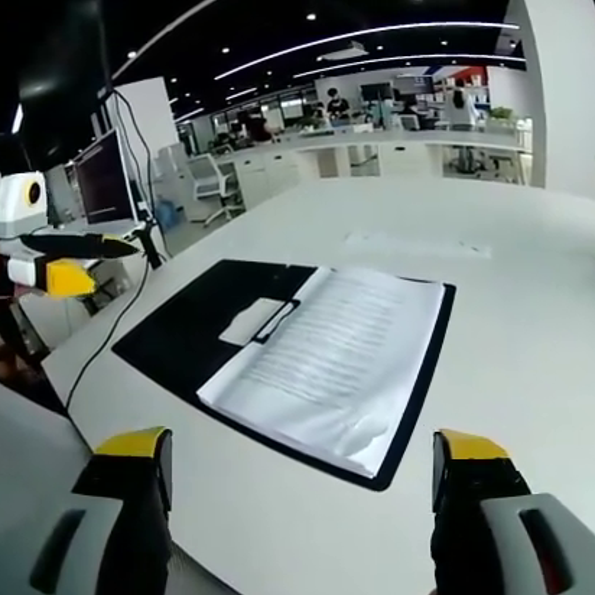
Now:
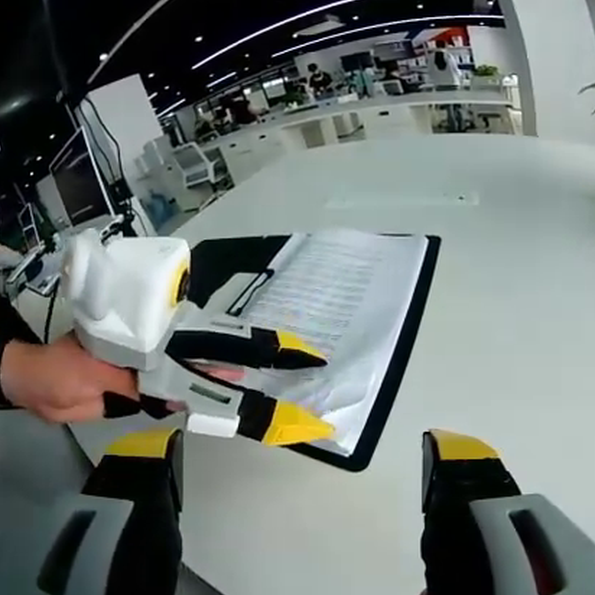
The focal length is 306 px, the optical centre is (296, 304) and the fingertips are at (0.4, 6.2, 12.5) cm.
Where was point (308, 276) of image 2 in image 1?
[334, 311]
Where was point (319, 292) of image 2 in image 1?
[346, 327]
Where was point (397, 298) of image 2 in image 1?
[417, 339]
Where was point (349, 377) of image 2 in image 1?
[375, 407]
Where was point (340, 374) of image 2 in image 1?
[366, 404]
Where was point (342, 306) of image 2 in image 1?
[367, 342]
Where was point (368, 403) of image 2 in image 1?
[391, 433]
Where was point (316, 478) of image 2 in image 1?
[339, 495]
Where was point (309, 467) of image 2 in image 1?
[333, 485]
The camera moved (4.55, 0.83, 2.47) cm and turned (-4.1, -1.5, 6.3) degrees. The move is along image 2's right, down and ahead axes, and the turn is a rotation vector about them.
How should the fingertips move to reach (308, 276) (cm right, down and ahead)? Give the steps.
In image 1: (334, 311)
Lens distortion: small
Corrected for the turn = (334, 311) rotated by (4.1, 1.5, -6.3) degrees = (342, 284)
Parallax in x = 342 − 308 = 34 px
Pixels from centre = 342 − 296 = 46 px
Depth = (focal length × move right − pixels from centre × move ahead) ÷ parallax = (306 × 4.55 − 46 × 2.47) ÷ 34 = (1392.3 − 113.62) ÷ 34 = 1278.68 ÷ 34 = 37.6 cm
Right of the camera = (x − centre x) × depth ÷ focal length = (308 − 296) × 37.6 ÷ 306 = 1.5 cm
Down from the camera = (y − centre y) × depth ÷ focal length = (276 − 304) × 37.6 ÷ 306 = -3.4 cm
From the fingertips = (right, down, depth) − fingertips = (1.5, -3.4, 37.6) − (0.4, 6.2, 12.5) = (1.1, -9.6, 25.1) cm
If I closed now, would that point be between the fingertips? no
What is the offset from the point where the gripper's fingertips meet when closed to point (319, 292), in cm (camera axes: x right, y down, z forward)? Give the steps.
In image 1: (346, 327)
Lens distortion: small
Corrected for the turn = (346, 327) rotated by (4.1, 1.5, -6.3) degrees = (355, 299)
Parallax in x = 355 − 319 = 36 px
Pixels from centre = 355 − 296 = 59 px
Depth = (focal length × move right − pixels from centre × move ahead) ÷ parallax = (306 × 4.55 − 59 × 2.47) ÷ 36 = (1392.3 − 145.73) ÷ 36 = 1246.57 ÷ 36 = 34.6 cm
Right of the camera = (x − centre x) × depth ÷ focal length = (319 − 296) × 34.6 ÷ 306 = 2.6 cm
Down from the camera = (y − centre y) × depth ÷ focal length = (292 − 304) × 34.6 ÷ 306 = -1.4 cm
From the fingertips = (right, down, depth) − fingertips = (2.6, -1.4, 34.6) − (0.4, 6.2, 12.5) = (2.2, -7.6, 22.1) cm
If I closed now, would that point be between the fingertips? no
